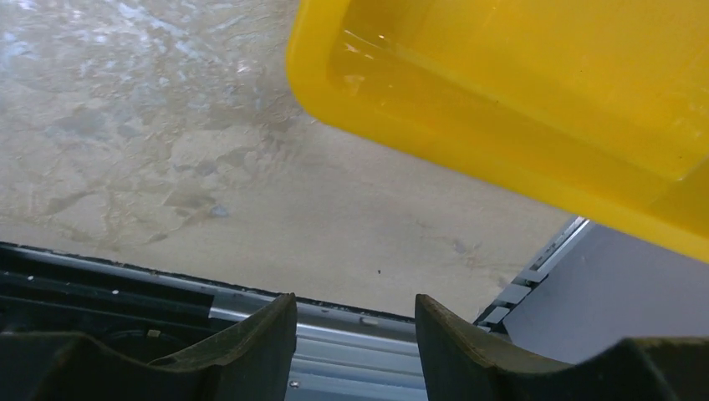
Is the point at x=70, y=227 or the point at x=341, y=380 the nearer one? -> The point at x=70, y=227 is closer.
Is the point at x=296, y=151 or the point at x=446, y=352 the nearer one? -> The point at x=446, y=352 is closer.
Is the point at x=640, y=219 or the point at x=371, y=317 the nearer one? -> The point at x=640, y=219 is closer.
Tell me if the point at x=298, y=197 is beyond 9 centimetres from the camera. -> Yes.
What's the distance between the point at x=341, y=380 and the point at x=298, y=197? -> Approximately 20.5 centimetres.
